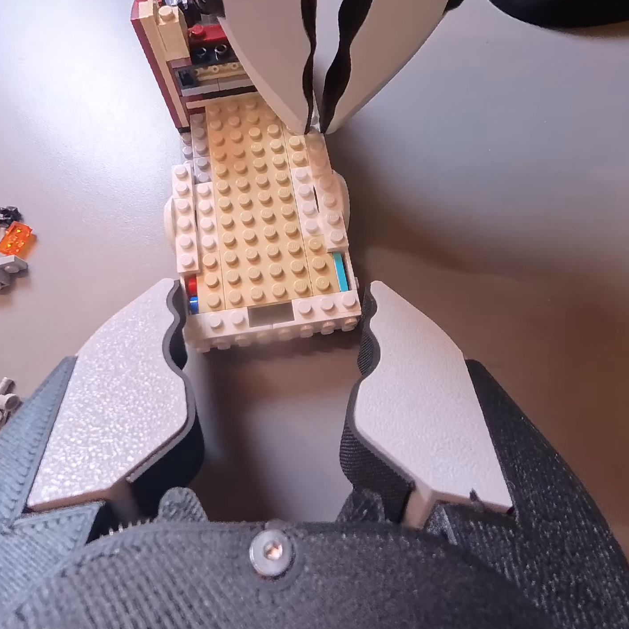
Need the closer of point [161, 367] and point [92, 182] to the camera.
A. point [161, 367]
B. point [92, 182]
A
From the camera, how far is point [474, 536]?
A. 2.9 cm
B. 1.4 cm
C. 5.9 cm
C
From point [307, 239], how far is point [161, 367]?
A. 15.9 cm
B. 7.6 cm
B
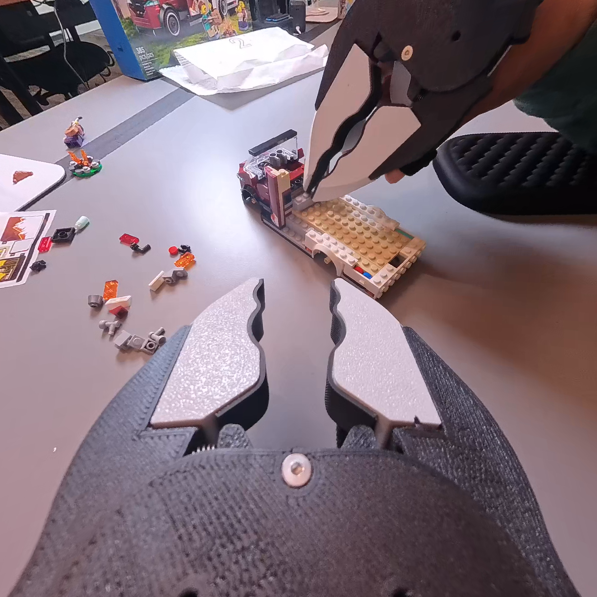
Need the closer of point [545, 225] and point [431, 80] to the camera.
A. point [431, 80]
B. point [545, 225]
A
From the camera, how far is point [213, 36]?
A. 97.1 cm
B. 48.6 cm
B
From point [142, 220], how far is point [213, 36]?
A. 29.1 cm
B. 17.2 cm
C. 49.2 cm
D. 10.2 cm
C
